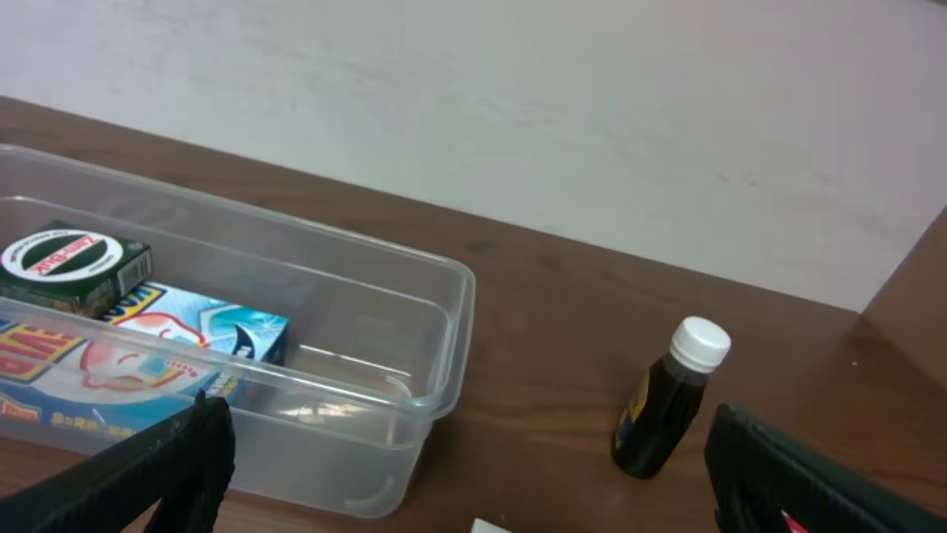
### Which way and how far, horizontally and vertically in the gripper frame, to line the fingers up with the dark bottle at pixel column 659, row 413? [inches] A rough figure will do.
Right: 5 inches and down: 5 inches.

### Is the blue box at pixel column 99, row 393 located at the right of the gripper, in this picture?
Nope.

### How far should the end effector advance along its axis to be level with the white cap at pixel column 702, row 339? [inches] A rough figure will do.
6 inches.

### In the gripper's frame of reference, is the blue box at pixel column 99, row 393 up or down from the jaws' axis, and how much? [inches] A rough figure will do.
Down: 3 inches.

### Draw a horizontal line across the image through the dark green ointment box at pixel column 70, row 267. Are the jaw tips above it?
Nope.

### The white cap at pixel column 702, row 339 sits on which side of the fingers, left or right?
Right.

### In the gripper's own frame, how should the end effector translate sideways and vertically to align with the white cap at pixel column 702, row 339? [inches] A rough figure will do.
Right: 5 inches and down: 3 inches.

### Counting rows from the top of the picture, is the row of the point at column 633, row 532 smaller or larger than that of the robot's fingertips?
Larger.

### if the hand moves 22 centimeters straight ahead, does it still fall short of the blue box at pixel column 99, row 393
Nope.

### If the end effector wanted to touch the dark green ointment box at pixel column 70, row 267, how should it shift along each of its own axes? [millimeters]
Left: 229 millimeters, down: 43 millimeters and forward: 173 millimeters.

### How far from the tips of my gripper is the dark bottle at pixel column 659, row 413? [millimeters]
239 millimeters.

